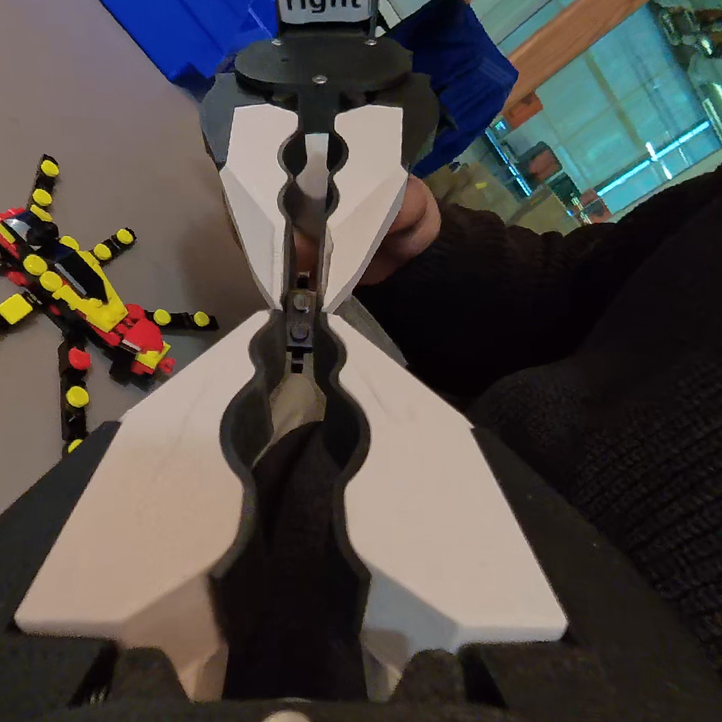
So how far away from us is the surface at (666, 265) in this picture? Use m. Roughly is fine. About 0.29 m from the camera.
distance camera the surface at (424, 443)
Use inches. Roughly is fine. It's about 4 in away.
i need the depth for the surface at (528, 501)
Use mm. About 84 mm.
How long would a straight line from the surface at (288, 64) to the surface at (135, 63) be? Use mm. ~250 mm
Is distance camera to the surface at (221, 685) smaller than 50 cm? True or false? true
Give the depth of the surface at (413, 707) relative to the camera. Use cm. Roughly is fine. The surface at (413, 707) sits about 5 cm away.
